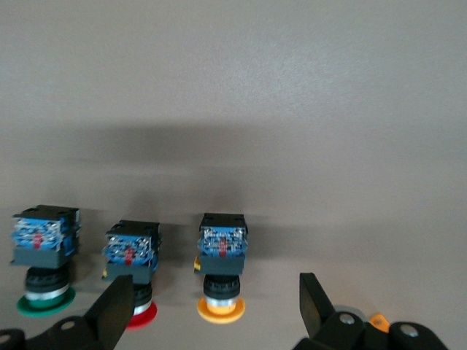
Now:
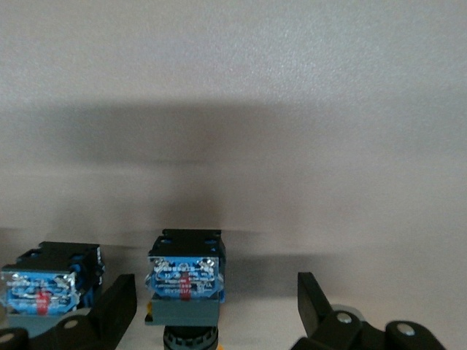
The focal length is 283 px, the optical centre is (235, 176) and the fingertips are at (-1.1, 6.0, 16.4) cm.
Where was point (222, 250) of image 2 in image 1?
[246, 226]
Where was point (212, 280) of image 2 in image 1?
[240, 243]
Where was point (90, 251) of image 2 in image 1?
[155, 227]
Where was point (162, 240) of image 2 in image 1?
[206, 219]
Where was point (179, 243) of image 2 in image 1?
[217, 220]
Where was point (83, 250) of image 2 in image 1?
[151, 226]
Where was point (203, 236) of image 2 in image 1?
[233, 217]
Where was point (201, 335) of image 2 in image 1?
[231, 281]
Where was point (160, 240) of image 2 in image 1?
[205, 219]
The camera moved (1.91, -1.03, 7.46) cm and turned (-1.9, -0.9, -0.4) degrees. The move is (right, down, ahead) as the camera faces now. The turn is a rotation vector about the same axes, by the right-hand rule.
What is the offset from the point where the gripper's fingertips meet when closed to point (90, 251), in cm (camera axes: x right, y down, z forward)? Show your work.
Match in image 1: (155, 227)
Lens distortion: small
Without the rotation = (155, 227) rotated by (1.9, 0.9, 0.4) degrees = (160, 217)
Shift in x = 160 - 90 = 70 px
Pixels from centre = 160 - 235 = -75 px
Depth = (focal length * move right - pixels from centre * move ahead) / shift = (283 * 1.91 - (-75) * 7.46) / 70 = (540.53 - (-559.5)) / 70 = 1100.03 / 70 = 15.7 cm
Right of the camera = (x - centre x) * depth / focal length = (90 - 235) * 15.7 / 283 = -8.0 cm
Down from the camera = (y - centre y) * depth / focal length = (251 - 176) * 15.7 / 283 = 4.2 cm
From the fingertips = (right, down, depth) - fingertips = (-8.0, 4.2, 15.7) - (-1.1, 6.0, 16.4) = (-6.9, -1.8, -0.7) cm
Between the fingers? no
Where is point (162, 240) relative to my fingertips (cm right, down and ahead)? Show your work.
Match in image 1: (206, 219)
Lens distortion: small
Without the rotation = (206, 219) rotated by (1.9, 0.9, 0.4) degrees = (210, 209)
Shift in x = 210 - 162 = 48 px
Pixels from centre = 210 - 235 = -25 px
Depth = (focal length * move right - pixels from centre * move ahead) / shift = (283 * 1.91 - (-25) * 7.46) / 48 = (540.53 - (-186.5)) / 48 = 727.03 / 48 = 15.1 cm
Right of the camera = (x - centre x) * depth / focal length = (162 - 235) * 15.1 / 283 = -3.9 cm
Down from the camera = (y - centre y) * depth / focal length = (240 - 176) * 15.1 / 283 = 3.4 cm
From the fingertips = (right, down, depth) - fingertips = (-3.9, 3.4, 15.1) - (-1.1, 6.0, 16.4) = (-2.8, -2.6, -1.3) cm
Between the fingers? no
